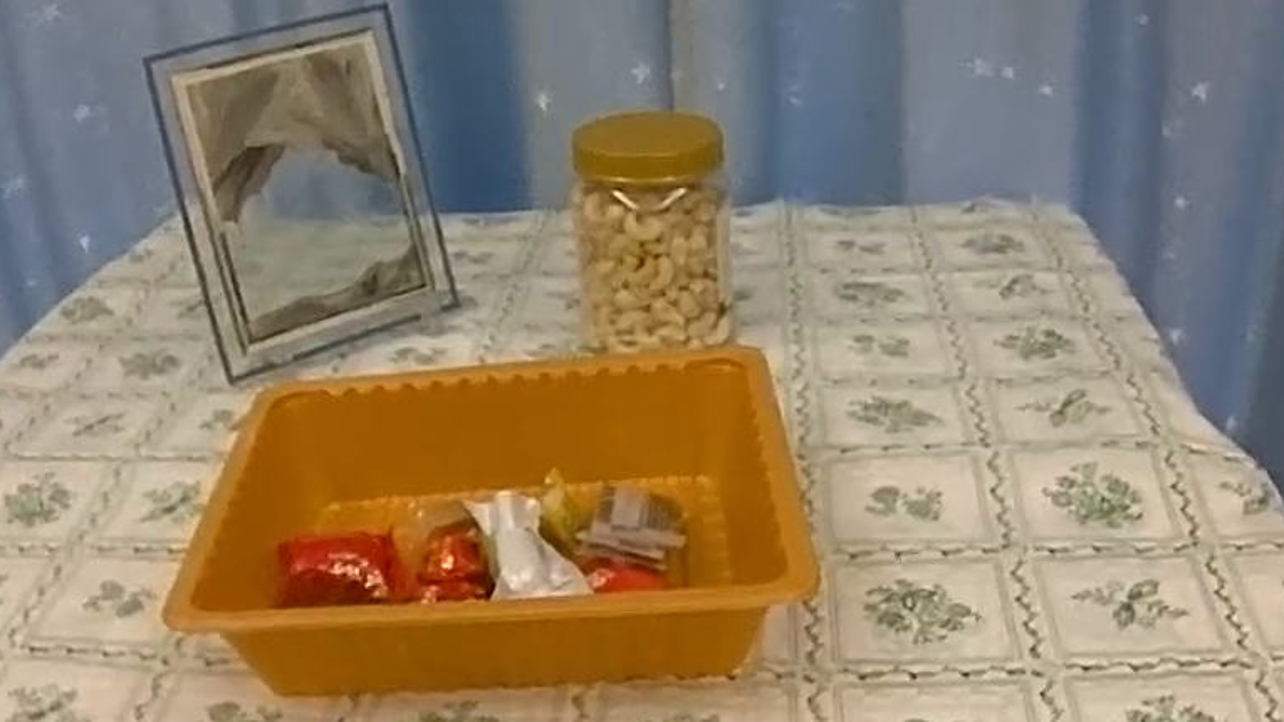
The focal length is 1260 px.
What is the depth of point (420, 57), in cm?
101.3
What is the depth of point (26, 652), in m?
0.582
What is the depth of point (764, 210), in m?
0.998
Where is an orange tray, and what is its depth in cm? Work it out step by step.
Pixel: (507, 650)
Opposite edges: (185, 552), (801, 506)
Size in the image = √((801 - 185)² + (552 - 506)²) = 618 px
Physical size ≈ 27.1 cm
Depth = focal length · physical size / size in the image = 1260 · 27.1 / 618 = 55.3 cm
